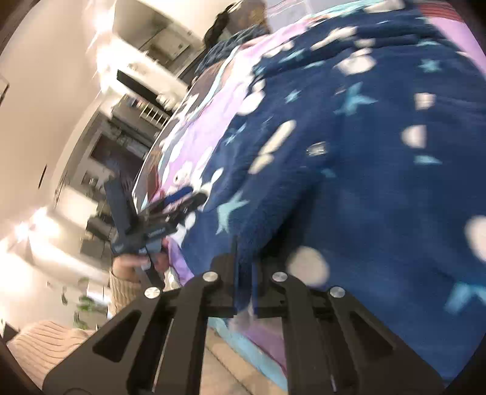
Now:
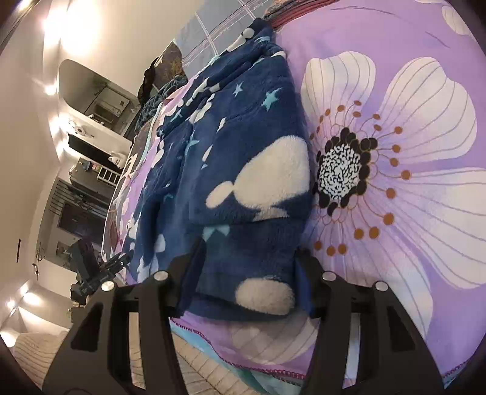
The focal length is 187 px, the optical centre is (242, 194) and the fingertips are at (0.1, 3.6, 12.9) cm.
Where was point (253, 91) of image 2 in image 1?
[456, 80]
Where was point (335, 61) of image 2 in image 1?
out of view
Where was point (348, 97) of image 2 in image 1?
out of view
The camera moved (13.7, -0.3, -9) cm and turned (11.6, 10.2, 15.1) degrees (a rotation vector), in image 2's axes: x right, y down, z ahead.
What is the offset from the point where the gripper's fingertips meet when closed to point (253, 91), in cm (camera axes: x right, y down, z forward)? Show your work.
In image 1: (456, 80)
Lens distortion: too large to triangulate
Estimated depth ≈ 20.4 cm
Right of the camera ≈ 1.3 cm
Down from the camera ≈ -12.6 cm
Offset = (right, down, depth) − fingertips = (1.3, -12.6, 20.4) − (0.1, 3.6, 12.9) = (1.2, -16.2, 7.5) cm
Between the fingers? no
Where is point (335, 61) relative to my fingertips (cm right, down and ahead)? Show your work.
In image 1: out of view, so can't triangulate
Estimated depth ≈ 12.9 cm
Right of the camera ≈ 9.0 cm
Down from the camera ≈ -12.9 cm
Offset = (right, down, depth) − fingertips = (9.0, -12.9, 12.9) − (0.1, 3.6, 12.9) = (8.9, -16.5, 0.0) cm
Between the fingers? no
